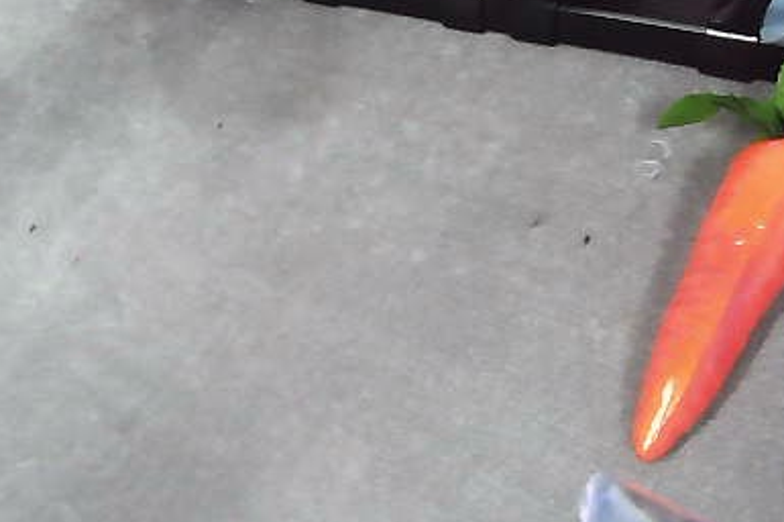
### How far is the carrot at (764,215) laterally from where the fingertips are in mm?
186 mm right

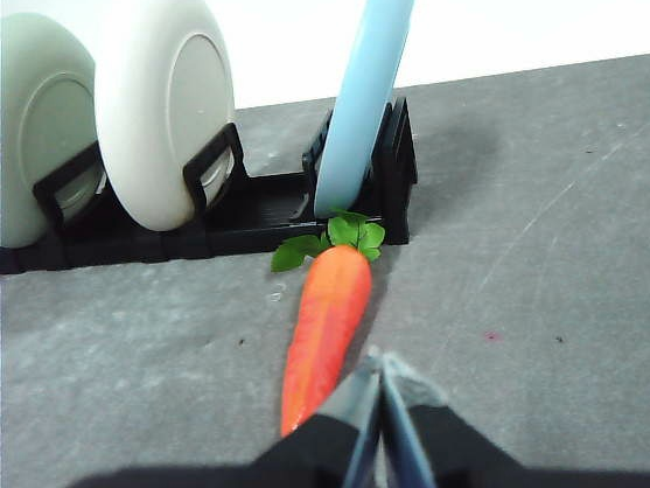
### How far is the plate at (367,89) laterally from where the fingertips are in mm?
9 mm left

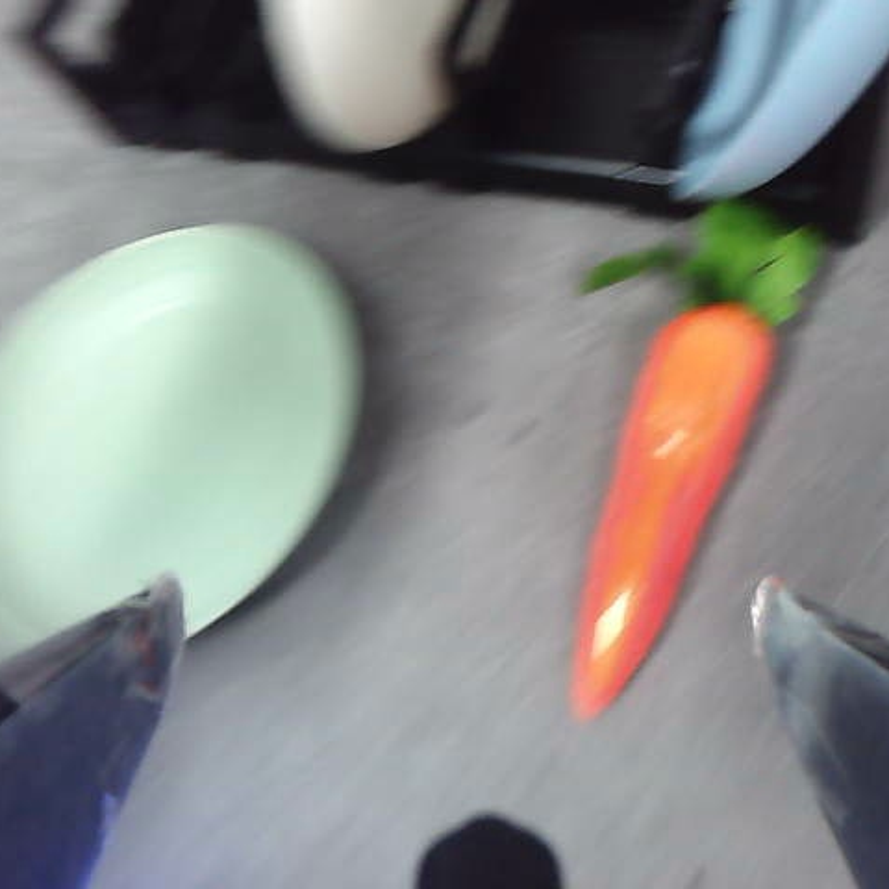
### How far is the carrot at (706,371) laterally from where the fingertips are in mm?
79 mm right

